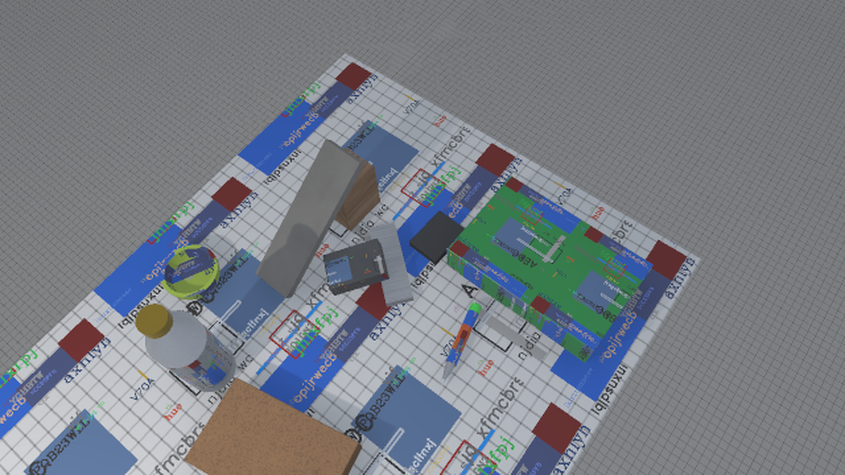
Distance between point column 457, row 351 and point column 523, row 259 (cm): 13.2 centimetres
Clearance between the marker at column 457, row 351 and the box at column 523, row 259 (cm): 2.0 centimetres
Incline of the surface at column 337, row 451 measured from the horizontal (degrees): 0°
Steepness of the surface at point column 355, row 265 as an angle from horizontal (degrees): 10°
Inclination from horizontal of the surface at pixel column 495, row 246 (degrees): 0°
